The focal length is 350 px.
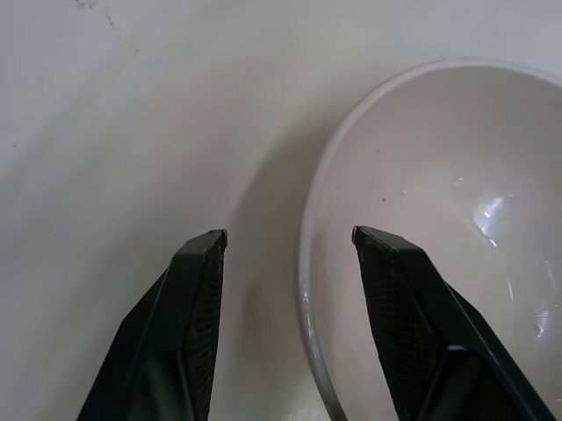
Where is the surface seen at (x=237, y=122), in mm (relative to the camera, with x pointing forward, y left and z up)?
(153, 17, 38)

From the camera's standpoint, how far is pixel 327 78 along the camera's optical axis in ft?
0.548

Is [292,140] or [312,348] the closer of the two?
[312,348]

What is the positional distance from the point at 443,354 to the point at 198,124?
12.5 cm

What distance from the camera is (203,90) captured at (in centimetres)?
15.2

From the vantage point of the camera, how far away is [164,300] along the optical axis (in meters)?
0.066

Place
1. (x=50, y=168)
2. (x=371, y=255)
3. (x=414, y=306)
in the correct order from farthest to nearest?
1. (x=50, y=168)
2. (x=371, y=255)
3. (x=414, y=306)

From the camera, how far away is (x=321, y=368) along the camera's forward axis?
80 millimetres

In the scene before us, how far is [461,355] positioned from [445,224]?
9.6 cm

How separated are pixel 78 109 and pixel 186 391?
12.3 cm

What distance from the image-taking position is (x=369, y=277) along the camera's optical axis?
9.1cm

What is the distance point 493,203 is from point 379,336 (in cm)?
9.6

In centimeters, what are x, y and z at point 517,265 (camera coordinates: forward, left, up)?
(14.4, -10.2, -2.4)

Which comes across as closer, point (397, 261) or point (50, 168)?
point (397, 261)

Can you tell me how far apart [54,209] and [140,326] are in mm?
88

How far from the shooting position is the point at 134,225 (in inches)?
5.26

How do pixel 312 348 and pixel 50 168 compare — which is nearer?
pixel 312 348

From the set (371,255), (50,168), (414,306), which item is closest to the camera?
(414,306)

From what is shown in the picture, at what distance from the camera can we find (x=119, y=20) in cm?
15.1

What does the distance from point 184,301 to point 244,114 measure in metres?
0.107

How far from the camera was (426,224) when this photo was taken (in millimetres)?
141

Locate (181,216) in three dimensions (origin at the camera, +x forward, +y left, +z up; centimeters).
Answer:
(13.8, 3.7, -0.3)

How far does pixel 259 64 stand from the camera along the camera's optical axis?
160mm
